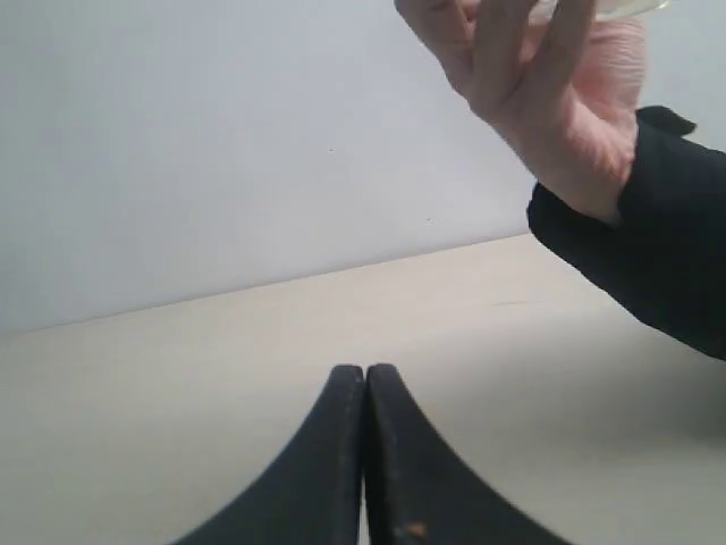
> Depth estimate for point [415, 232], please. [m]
0.733 m
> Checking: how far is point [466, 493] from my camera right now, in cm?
7.2 cm
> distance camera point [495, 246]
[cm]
69.0 cm
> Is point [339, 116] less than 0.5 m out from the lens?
No
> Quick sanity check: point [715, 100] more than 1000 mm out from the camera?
No
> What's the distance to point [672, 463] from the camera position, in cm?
37.4 cm
